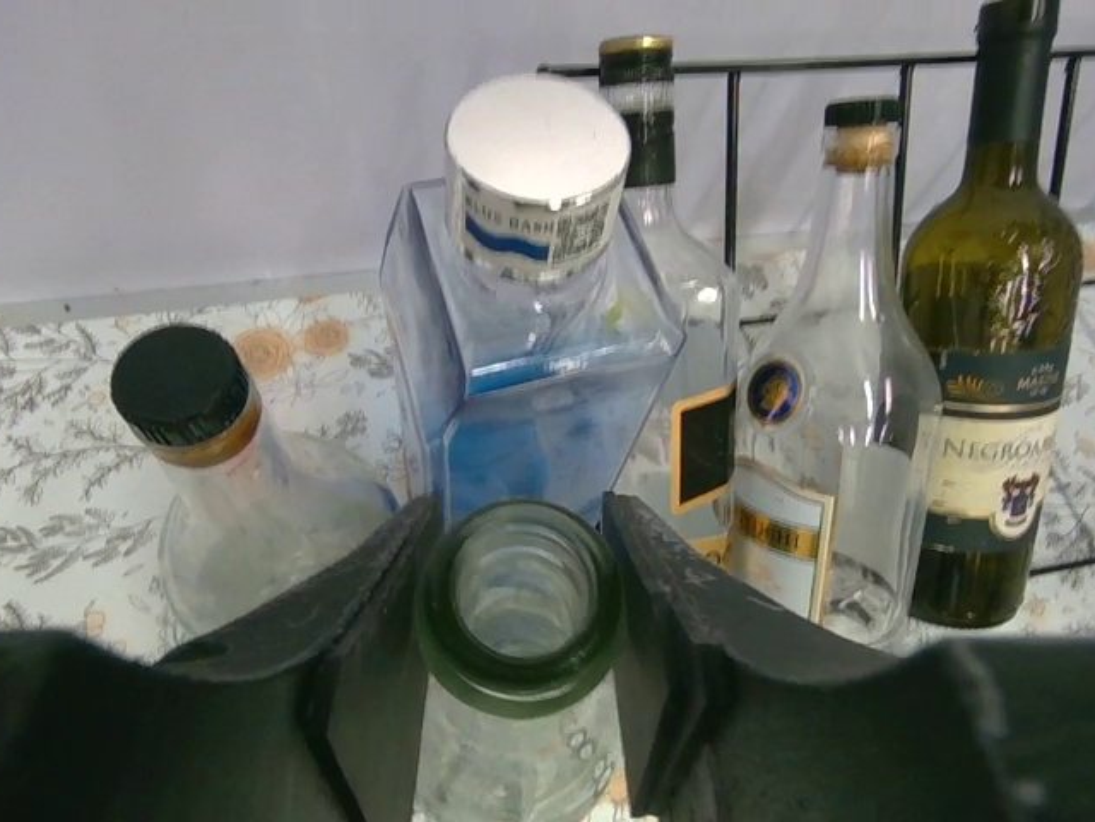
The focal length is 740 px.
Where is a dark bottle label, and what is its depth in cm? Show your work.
Location: (1003, 386)
Endpoints: (938, 445), (1052, 452)
Size in the image = √((1052 − 938)² + (452 − 445)²) = 114 px
Physical size ≈ 5.3 cm
Depth = focal length × physical size / size in the image = 740 × 5.3 / 114 = 34.4 cm
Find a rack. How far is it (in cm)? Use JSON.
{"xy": [765, 67], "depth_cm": 31.1}
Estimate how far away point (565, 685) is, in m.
0.119
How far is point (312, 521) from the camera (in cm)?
23.3
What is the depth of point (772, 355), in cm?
31.8
